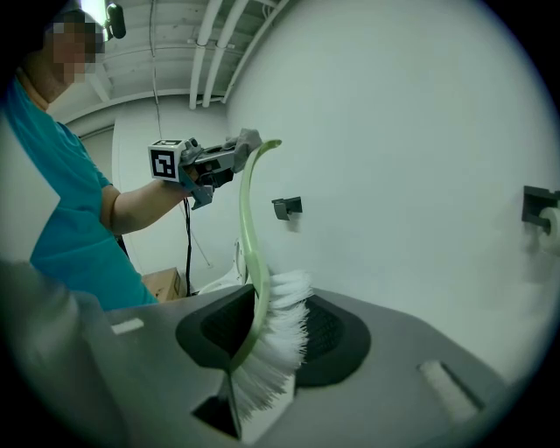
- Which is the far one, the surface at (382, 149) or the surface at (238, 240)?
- The surface at (238, 240)
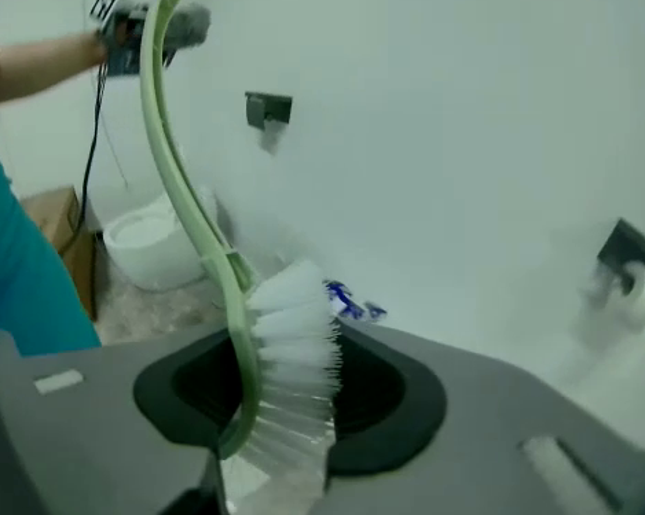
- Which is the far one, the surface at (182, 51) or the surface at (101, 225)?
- The surface at (101, 225)
